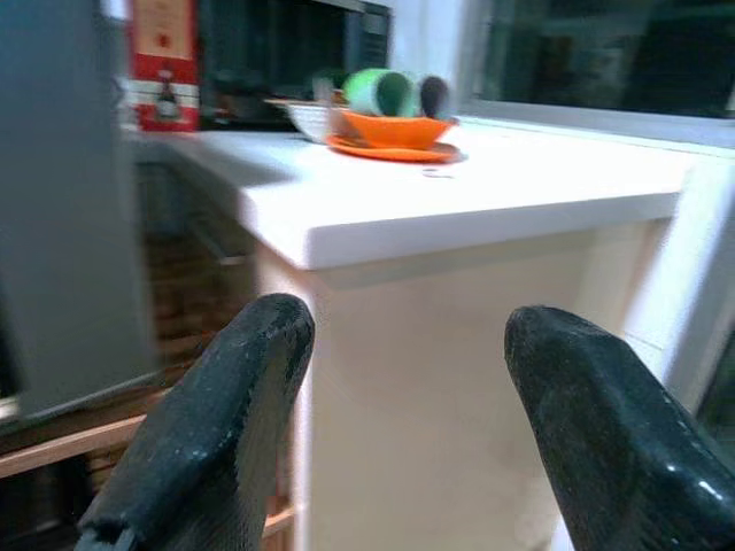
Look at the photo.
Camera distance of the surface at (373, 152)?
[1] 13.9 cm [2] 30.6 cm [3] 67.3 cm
[3] 67.3 cm
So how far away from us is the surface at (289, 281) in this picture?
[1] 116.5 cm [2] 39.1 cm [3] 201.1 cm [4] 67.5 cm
[2] 39.1 cm
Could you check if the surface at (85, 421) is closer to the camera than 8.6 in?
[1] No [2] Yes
[1] No
